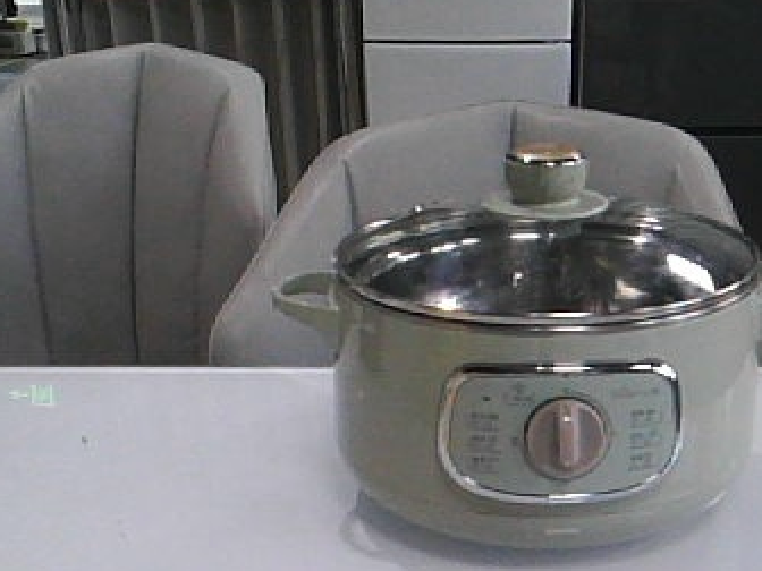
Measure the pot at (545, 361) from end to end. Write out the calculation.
Actual span ~ 26.8 cm
Edges: (277, 307), (752, 415)
Apparent span = sqrt((752 - 277)**2 + (415 - 307)**2) = 487 px
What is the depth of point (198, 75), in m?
1.436
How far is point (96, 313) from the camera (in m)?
1.542
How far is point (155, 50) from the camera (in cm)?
149.1
